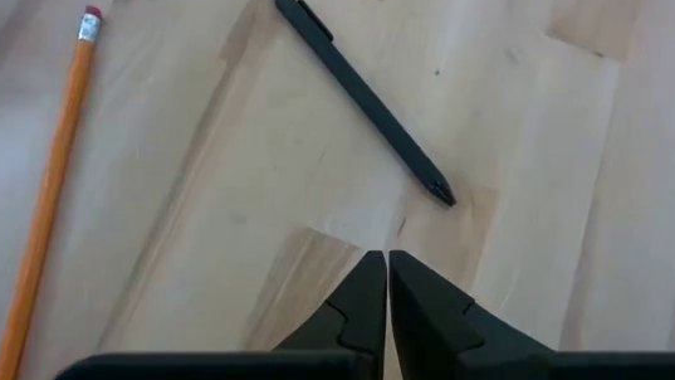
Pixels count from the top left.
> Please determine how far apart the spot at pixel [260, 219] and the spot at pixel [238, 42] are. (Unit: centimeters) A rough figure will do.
Going straight from the spot at pixel [260, 219] to the spot at pixel [238, 42] covers 10 cm.
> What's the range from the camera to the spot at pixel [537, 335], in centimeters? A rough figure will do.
The camera sees the spot at pixel [537, 335] at a depth of 18 cm.
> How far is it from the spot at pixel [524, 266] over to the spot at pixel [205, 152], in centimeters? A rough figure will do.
As the crow flies, the spot at pixel [524, 266] to the spot at pixel [205, 152] is 16 cm.
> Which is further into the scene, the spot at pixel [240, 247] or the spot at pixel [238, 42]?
Measured from the camera, the farther of the spot at pixel [240, 247] and the spot at pixel [238, 42] is the spot at pixel [238, 42].
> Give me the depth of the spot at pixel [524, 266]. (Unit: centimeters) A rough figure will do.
Measured from the camera, the spot at pixel [524, 266] is 19 cm away.
